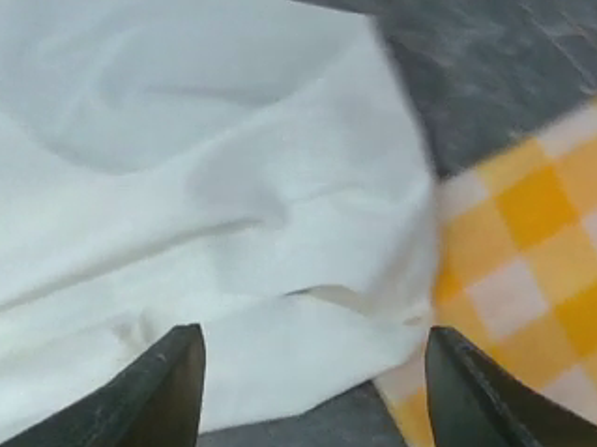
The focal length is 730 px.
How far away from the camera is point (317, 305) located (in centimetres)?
26.5

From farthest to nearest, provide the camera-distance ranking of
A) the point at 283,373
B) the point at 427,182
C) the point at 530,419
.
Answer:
the point at 283,373
the point at 427,182
the point at 530,419

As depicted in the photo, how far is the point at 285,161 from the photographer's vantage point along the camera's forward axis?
0.869 feet

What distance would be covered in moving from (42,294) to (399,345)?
0.444 feet

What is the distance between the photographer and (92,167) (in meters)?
0.276

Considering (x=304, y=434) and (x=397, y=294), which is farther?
(x=304, y=434)

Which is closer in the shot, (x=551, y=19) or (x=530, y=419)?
(x=530, y=419)

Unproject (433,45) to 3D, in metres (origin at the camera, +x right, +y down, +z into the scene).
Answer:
(0.051, -0.067, 0.277)

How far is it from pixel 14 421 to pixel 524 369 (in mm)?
193

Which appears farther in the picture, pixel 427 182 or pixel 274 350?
pixel 274 350

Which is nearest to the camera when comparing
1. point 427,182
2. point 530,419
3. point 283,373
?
point 530,419

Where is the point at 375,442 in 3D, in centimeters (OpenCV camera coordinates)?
(3.0, 8.7, 28.6)

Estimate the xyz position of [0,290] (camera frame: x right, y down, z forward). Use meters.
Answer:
(-0.112, 0.025, 0.277)

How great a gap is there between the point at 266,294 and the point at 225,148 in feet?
0.189

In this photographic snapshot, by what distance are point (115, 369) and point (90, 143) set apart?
85 millimetres

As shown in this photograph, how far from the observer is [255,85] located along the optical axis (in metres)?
0.276

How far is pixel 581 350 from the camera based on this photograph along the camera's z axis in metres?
0.280

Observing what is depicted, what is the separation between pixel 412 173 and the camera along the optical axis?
0.256 metres

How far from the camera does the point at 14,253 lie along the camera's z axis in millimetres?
277

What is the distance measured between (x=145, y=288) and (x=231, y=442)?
69mm

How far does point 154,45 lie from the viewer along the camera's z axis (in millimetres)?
274

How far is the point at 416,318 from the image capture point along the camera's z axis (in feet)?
0.859

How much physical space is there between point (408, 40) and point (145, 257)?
0.129m
